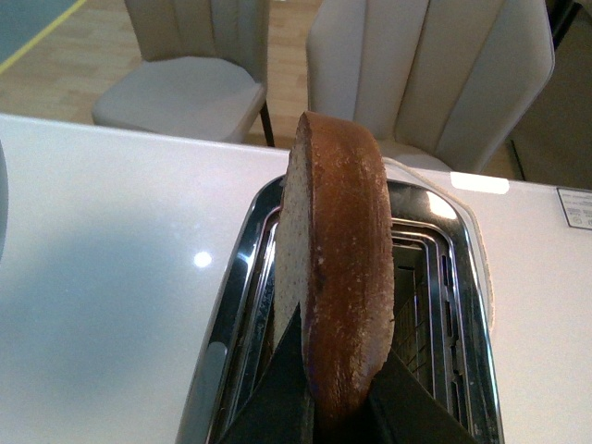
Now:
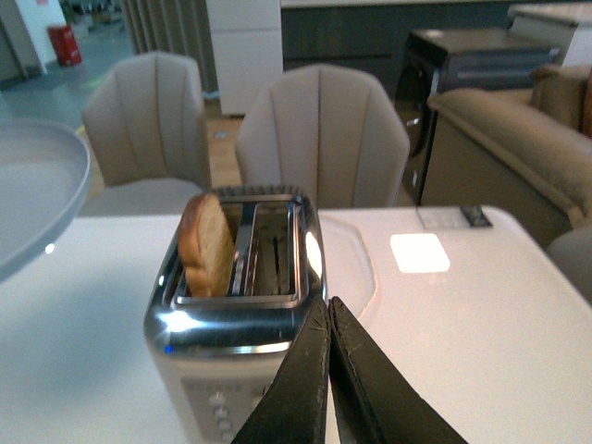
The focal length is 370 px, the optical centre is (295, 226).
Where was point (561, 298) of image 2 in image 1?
out of view
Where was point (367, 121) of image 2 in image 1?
[498, 25]
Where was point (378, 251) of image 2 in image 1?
[495, 252]
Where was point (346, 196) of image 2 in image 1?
[435, 124]
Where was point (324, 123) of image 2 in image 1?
[433, 19]
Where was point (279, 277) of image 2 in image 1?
hidden
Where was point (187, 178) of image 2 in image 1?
[238, 63]
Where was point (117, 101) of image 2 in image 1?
out of view
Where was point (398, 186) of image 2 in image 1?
[512, 126]
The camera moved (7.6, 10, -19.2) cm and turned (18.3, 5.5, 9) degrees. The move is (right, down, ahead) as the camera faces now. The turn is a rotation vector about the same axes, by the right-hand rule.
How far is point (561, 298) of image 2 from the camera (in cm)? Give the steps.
Same point in image 1: out of view, so can't triangulate
Depth ≈ 55.5 cm
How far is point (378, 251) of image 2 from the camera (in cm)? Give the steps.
Same point in image 1: (495, 252)
Lens distortion: small
Without the rotation = (495, 252) rotated by (-18.3, -5.5, -9) degrees = (473, 342)
Shift in x = 473 - 378 = 95 px
Pixels from centre = 473 - 295 = 178 px
Depth = (focal length * move right - pixels from centre * move ahead) / shift = (370 * 7.6 - 178 * (-19.2)) / 95 = (2812 - (-3417.6)) / 95 = 6229.6 / 95 = 65.6 cm
